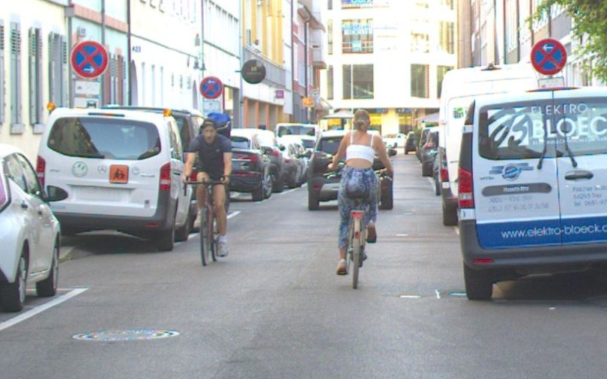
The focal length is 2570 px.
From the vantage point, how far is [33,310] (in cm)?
2180

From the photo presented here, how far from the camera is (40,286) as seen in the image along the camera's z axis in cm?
2218

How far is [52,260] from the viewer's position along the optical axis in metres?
22.9

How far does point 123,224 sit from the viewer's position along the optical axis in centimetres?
3570

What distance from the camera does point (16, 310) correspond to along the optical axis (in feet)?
71.6

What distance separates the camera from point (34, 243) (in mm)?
22067

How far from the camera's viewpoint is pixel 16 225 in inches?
868

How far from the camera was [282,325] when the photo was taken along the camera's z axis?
19.4 m

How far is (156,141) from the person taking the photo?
34.4 meters
